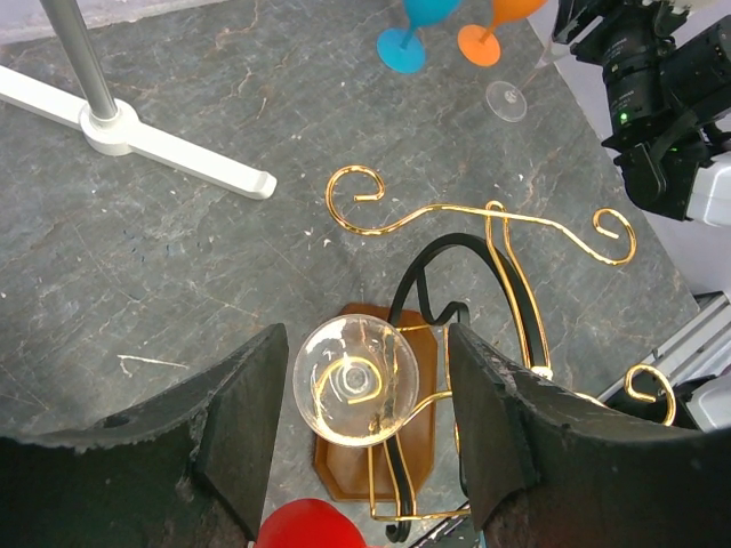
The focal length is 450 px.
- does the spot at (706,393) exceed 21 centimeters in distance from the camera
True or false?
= True.
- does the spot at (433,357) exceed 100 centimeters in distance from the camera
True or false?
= False.
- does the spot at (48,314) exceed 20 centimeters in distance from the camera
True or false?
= True.
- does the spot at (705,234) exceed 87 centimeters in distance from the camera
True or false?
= False.
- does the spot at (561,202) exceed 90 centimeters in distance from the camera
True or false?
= False.
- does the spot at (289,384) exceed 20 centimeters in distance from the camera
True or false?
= True.
